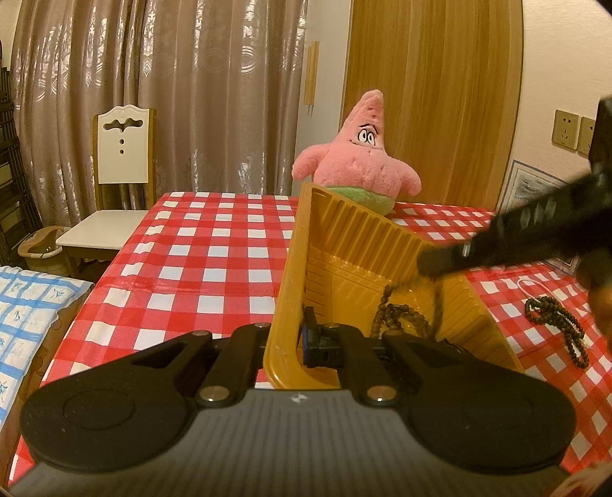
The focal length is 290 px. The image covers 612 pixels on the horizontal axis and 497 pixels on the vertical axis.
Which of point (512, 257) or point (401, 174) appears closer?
point (512, 257)

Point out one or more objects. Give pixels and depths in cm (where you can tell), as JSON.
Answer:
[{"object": "yellow plastic tray", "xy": [352, 252], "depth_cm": 33.6}, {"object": "pink starfish plush", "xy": [360, 161], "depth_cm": 45.8}, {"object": "white chair", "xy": [123, 168], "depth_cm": 118.8}, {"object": "necklace", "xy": [395, 316]}, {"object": "thin white cord", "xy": [532, 283]}]

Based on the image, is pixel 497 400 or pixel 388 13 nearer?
pixel 497 400

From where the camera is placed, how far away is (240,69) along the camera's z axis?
3.771 ft

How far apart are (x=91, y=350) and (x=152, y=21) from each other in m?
1.479

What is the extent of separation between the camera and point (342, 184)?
1.551 ft

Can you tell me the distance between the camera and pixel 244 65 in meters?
1.138

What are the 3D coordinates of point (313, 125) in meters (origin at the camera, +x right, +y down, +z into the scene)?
(0.046, -0.361, 0.828)

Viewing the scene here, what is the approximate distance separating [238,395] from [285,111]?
4.494 feet

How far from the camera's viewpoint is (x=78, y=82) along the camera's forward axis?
0.997 meters

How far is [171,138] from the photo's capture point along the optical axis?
4.120 ft

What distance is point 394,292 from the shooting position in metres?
0.326

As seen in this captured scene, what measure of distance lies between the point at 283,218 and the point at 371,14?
46.0 cm

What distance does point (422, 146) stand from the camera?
57.8cm

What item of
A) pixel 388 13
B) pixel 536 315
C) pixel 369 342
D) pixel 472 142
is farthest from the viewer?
pixel 472 142

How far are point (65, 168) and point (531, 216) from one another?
1848mm

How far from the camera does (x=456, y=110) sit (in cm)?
54.1

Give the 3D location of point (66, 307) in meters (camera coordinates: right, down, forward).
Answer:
(-0.614, 0.171, 0.556)
